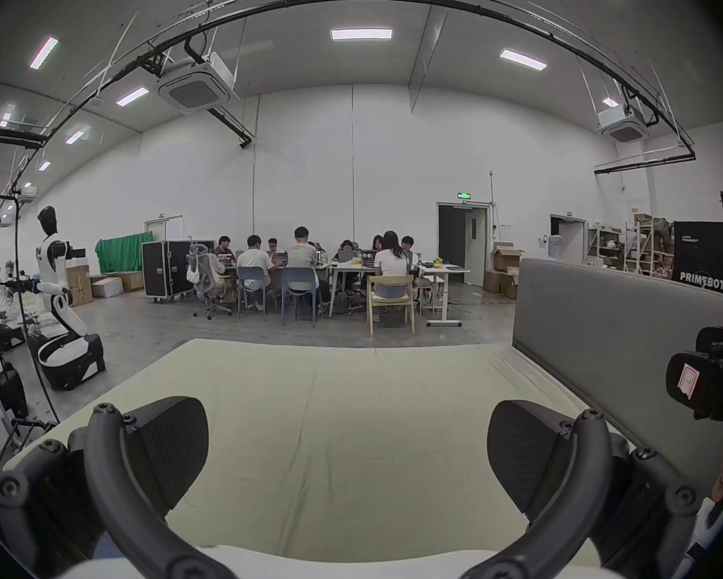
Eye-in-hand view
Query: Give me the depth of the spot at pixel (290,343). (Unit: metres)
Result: approximately 2.70 meters
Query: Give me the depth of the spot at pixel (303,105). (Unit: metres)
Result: approximately 5.28 meters
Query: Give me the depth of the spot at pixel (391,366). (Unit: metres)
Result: approximately 1.16 meters
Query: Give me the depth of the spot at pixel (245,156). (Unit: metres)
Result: approximately 5.51 meters
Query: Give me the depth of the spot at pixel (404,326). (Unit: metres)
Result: approximately 3.28 meters
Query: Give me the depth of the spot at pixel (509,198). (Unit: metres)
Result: approximately 5.76 meters
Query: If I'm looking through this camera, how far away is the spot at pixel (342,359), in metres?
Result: approximately 1.23 meters
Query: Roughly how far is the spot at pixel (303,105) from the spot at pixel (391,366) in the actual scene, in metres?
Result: approximately 6.80 meters
